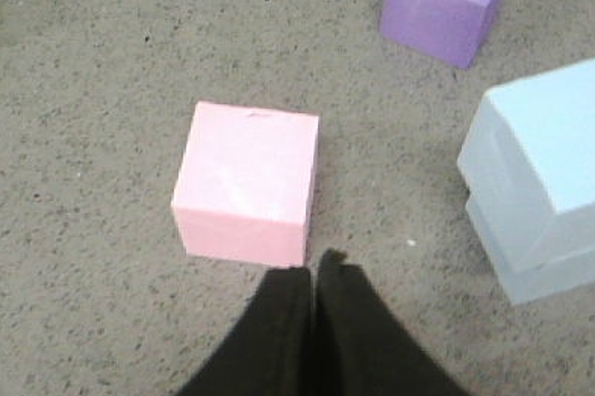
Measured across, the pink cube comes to 63 millimeters.
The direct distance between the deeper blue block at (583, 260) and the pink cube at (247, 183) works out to 159 millimeters.
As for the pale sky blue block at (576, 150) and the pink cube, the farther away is the pink cube.
